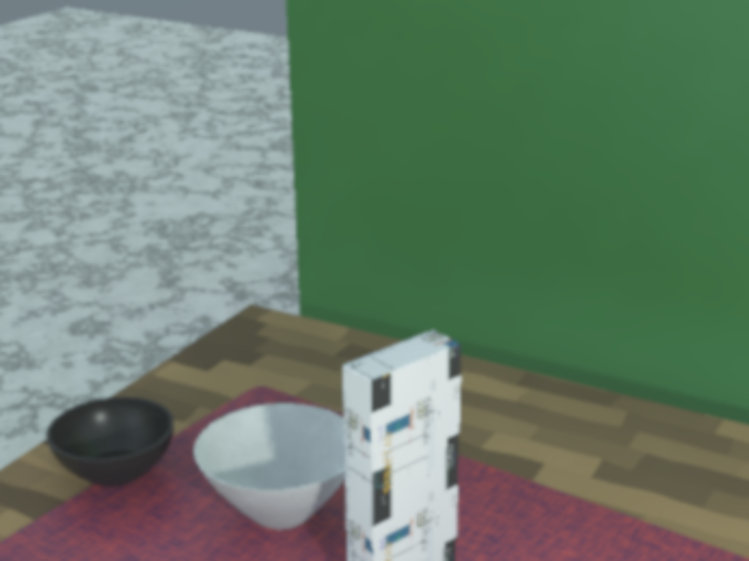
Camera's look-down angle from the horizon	24°
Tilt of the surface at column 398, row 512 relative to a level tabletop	90°
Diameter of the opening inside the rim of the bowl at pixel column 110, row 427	10.8 centimeters
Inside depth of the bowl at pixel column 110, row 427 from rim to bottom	4.3 centimeters
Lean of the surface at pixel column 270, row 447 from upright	34°
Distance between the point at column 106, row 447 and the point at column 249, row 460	15.8 centimeters
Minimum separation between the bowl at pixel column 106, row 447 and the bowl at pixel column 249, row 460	5.1 centimeters
